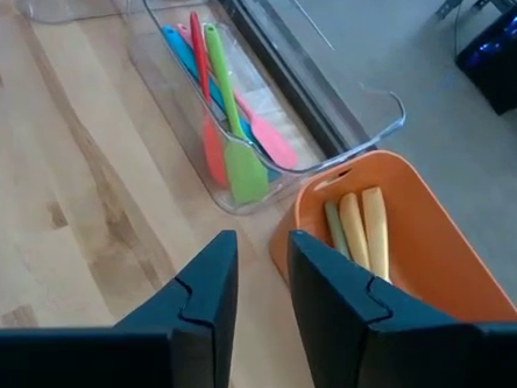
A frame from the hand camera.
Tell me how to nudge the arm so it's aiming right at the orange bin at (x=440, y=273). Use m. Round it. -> right by 0.18 m, then down by 0.14 m
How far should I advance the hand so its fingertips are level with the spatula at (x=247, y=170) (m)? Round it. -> 0.25 m
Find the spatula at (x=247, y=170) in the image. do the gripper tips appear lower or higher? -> lower
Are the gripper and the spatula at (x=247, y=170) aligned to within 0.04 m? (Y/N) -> N
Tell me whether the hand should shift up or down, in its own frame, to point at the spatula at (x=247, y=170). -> down
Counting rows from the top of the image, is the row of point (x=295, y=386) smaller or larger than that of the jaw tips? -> larger
